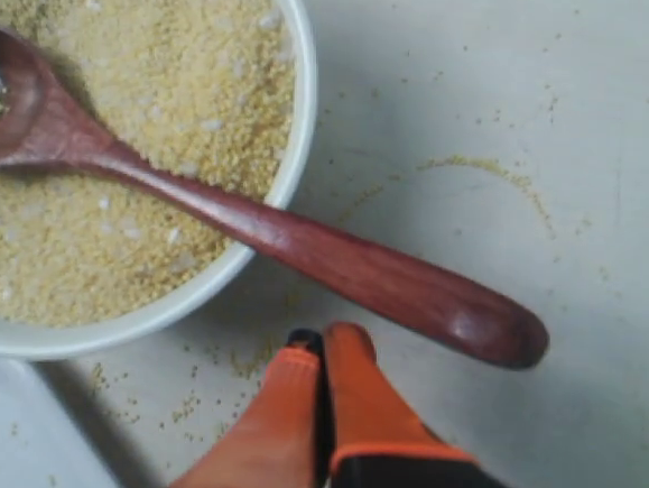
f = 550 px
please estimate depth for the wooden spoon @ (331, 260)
115 millimetres.
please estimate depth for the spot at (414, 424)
81 millimetres.
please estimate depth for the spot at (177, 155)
127 millimetres.
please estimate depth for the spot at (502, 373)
170 millimetres.
